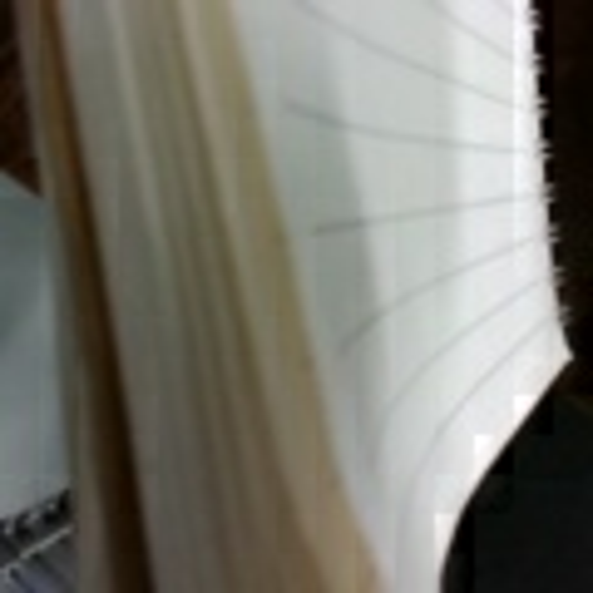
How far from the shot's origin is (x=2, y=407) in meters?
0.363

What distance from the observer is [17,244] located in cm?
29.2

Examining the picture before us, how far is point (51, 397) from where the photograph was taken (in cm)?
39.5

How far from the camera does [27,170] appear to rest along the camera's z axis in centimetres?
25.4

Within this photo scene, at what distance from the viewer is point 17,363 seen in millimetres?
347

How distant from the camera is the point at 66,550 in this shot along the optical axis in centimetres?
55.0
